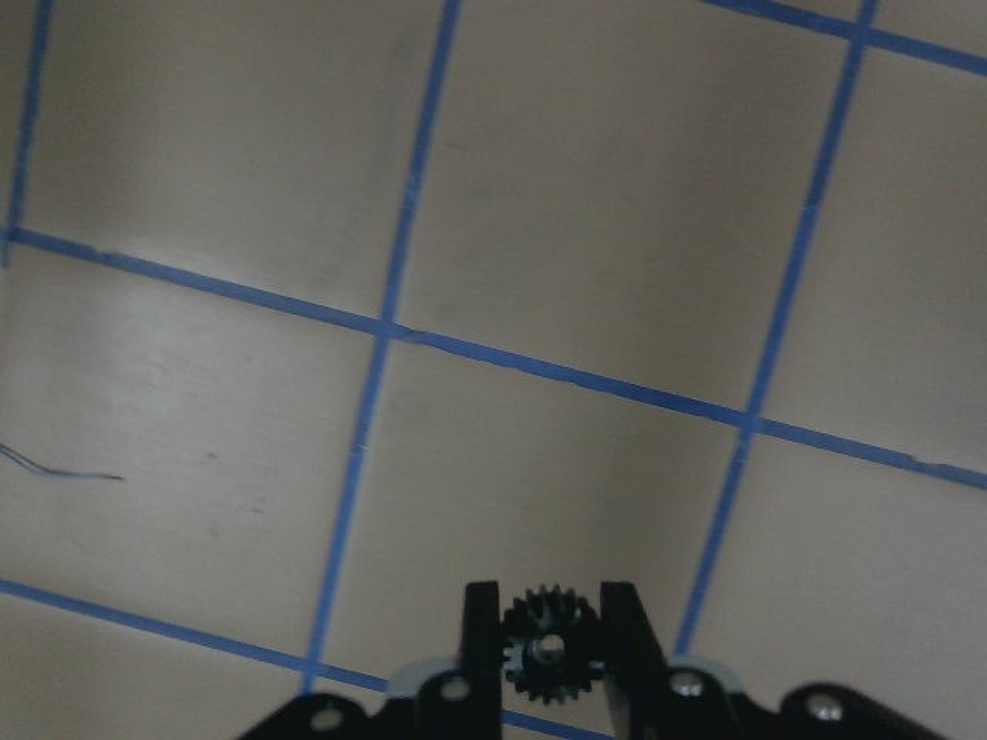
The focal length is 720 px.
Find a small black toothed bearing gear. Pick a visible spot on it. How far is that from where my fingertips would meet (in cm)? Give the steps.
Where the fingertips would meet: at (549, 628), depth ≈ 16.0 cm
Small black toothed bearing gear: at (549, 625), depth ≈ 14.0 cm
Ahead = object depth - fingertip depth = 14.0 - 16.0 = -2.0 cm
Right of the fingertips ≈ -0.1 cm
Down from the fingertips ≈ -0.8 cm
Total distance = √(ahead² + right² + down²) = √((-2.0)² + (-0.1)² + (-0.8)²) = 2.2 cm
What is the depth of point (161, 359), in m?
0.467
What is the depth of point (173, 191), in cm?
45.0
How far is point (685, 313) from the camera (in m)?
0.448
